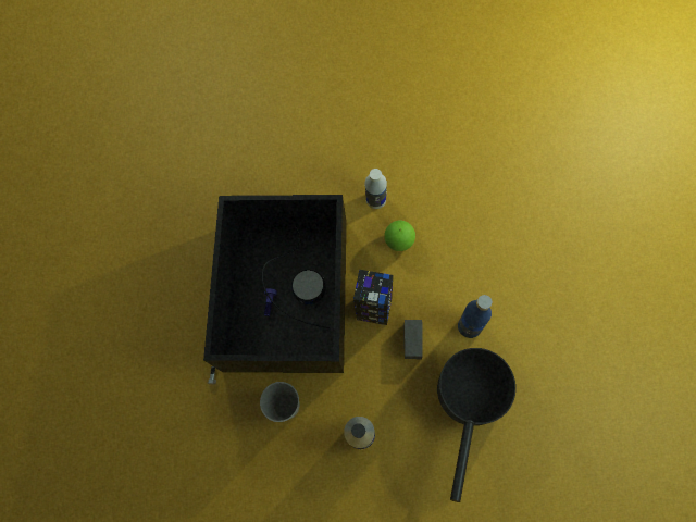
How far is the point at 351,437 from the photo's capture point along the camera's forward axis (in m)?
1.298

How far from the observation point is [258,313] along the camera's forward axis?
1.531m

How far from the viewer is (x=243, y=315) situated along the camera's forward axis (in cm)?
153.2

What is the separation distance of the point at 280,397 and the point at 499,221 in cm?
72.1

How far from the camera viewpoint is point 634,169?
1.610 m

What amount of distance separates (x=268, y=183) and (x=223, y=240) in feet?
0.899

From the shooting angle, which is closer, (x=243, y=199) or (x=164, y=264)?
(x=243, y=199)

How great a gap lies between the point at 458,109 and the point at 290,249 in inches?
24.39

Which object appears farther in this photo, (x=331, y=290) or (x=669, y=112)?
(x=669, y=112)

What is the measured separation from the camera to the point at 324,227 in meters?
1.599

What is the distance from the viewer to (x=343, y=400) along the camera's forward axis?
145.2 cm

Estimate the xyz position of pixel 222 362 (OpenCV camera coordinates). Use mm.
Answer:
(-282, 228, 1354)

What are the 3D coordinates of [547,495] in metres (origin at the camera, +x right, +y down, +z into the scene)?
(0.450, 0.528, 1.359)

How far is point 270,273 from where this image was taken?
1.565 m

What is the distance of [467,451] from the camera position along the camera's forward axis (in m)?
1.299

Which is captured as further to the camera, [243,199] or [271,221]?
[271,221]

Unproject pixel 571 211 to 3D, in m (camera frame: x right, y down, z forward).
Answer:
(0.586, -0.130, 1.580)

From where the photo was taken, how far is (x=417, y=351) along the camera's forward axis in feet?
4.726

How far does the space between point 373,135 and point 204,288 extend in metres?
0.624

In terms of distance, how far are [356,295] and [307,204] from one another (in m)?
0.280

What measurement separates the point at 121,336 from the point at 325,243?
1.881 feet
